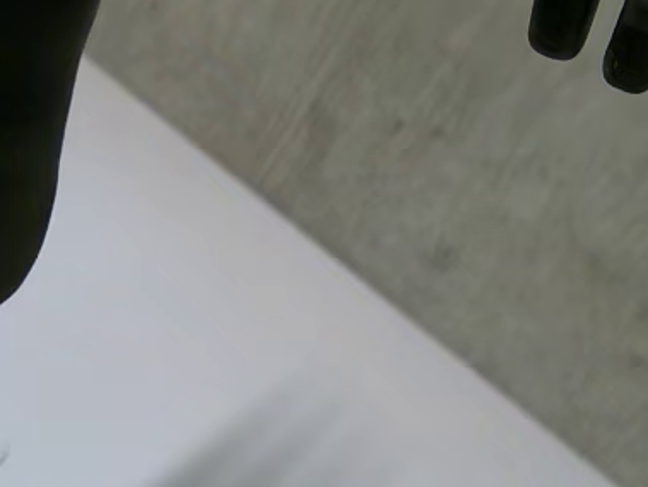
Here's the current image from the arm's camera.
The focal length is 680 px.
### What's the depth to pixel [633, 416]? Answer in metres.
0.62 metres

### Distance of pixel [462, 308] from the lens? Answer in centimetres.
66 centimetres

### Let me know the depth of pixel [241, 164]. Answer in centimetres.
74 centimetres

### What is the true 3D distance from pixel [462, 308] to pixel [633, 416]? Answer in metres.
0.19 metres

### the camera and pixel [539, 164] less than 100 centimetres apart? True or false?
True

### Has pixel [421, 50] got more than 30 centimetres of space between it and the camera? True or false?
True

